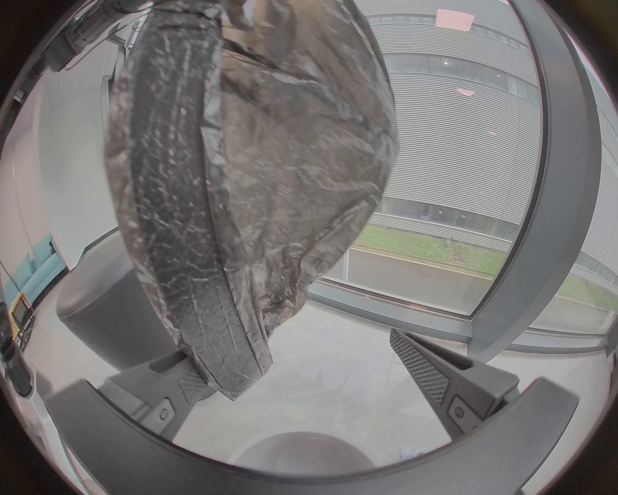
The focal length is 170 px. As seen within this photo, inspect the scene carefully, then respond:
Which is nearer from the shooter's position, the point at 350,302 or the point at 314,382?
the point at 314,382

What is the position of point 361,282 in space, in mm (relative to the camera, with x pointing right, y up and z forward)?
(209, -137, 636)

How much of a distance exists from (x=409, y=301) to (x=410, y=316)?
62 mm

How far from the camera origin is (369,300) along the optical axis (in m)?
0.594

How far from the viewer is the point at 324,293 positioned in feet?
2.122

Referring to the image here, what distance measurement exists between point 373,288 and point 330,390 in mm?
385

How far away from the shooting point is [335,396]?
356mm

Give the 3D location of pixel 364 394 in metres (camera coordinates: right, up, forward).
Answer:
(0.156, -0.409, 0.361)

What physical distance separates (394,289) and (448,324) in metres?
0.242

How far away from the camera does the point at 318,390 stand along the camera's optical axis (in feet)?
1.222

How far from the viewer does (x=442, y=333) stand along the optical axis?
0.437m

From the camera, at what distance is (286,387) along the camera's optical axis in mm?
385

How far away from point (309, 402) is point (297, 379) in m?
0.075

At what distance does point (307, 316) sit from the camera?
0.607m

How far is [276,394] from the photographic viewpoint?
0.370 m

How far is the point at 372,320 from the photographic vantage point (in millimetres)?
562

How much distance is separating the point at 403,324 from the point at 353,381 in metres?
0.254

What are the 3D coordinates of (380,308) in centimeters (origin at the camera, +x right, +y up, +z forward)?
(25.8, -21.9, 55.4)

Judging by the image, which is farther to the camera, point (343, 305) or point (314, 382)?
point (343, 305)

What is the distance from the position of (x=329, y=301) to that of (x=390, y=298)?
0.235 metres
